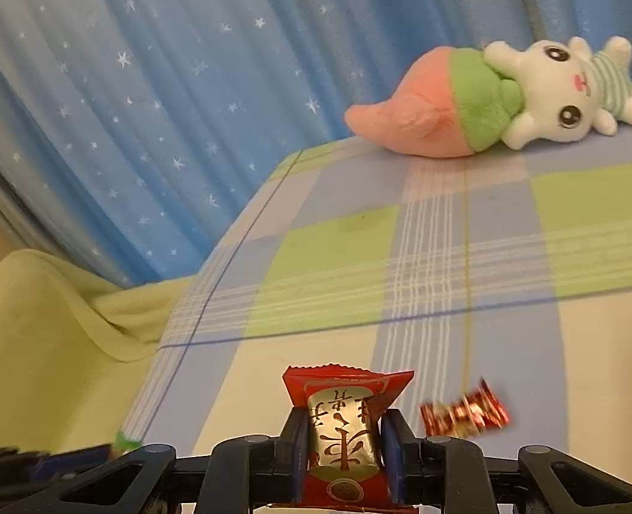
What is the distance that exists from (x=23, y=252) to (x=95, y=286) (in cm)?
25.9

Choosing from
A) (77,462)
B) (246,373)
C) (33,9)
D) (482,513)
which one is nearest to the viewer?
(482,513)

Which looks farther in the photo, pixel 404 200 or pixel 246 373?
pixel 404 200

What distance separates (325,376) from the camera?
0.474ft

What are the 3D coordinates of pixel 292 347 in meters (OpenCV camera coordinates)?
(-0.022, 0.081, 0.403)

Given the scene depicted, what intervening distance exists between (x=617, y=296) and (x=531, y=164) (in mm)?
221

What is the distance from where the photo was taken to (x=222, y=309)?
504 millimetres

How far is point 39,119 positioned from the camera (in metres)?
0.97

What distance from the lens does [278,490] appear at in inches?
3.45

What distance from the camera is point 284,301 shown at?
18.11 inches

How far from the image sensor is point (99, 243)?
4.009 ft

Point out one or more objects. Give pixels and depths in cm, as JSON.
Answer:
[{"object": "red-and-gold candy", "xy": [342, 438], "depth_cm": 12.5}]

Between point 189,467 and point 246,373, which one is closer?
point 189,467

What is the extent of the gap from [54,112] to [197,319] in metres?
0.82

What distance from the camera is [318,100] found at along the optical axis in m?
0.78

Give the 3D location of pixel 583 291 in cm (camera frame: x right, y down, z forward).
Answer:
(20.0, 2.1, 29.8)

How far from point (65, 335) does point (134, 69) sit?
29.90 inches

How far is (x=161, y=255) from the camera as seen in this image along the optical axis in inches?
47.52
